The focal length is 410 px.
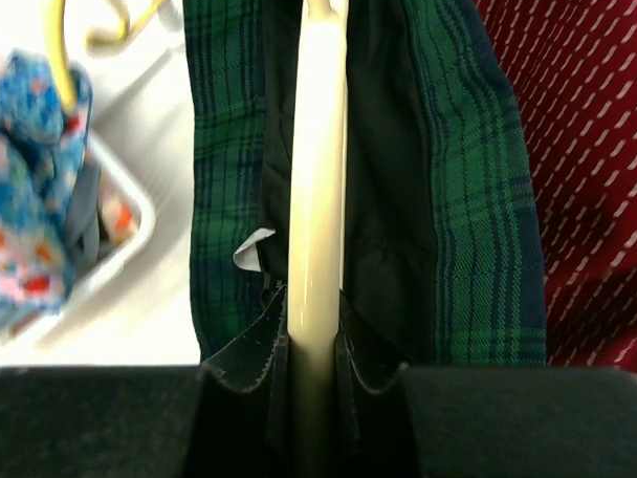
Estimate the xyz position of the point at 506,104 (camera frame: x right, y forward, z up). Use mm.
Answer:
(73, 158, 52)

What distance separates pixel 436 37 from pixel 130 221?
394 millimetres

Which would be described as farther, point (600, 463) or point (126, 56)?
point (126, 56)

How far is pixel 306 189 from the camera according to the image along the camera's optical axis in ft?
0.315

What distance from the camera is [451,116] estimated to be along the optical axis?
0.561 feet

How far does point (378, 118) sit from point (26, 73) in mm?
406

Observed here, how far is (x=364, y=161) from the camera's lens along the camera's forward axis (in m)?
0.208

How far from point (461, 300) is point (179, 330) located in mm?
404

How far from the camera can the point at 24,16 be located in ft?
1.894

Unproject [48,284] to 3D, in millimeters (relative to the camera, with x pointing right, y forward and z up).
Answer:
(-236, 353, -40)

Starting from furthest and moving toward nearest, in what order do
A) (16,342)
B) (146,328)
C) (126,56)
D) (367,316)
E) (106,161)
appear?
1. (126,56)
2. (146,328)
3. (106,161)
4. (16,342)
5. (367,316)

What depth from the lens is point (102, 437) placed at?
3.0 centimetres

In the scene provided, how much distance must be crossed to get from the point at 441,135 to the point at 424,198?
0.027 m

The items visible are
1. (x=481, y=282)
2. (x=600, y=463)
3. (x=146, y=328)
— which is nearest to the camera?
(x=600, y=463)

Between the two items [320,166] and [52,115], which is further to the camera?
[52,115]

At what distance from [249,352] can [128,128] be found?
0.544 metres

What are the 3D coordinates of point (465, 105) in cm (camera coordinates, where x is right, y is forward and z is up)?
(6.0, 16.7, 5.4)

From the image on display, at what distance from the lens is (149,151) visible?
538 millimetres

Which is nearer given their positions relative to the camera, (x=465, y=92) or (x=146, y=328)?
(x=465, y=92)

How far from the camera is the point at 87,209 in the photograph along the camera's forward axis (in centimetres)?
43.7

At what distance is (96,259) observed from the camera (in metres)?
0.436

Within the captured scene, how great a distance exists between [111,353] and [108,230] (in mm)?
146

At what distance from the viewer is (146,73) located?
55.5 centimetres
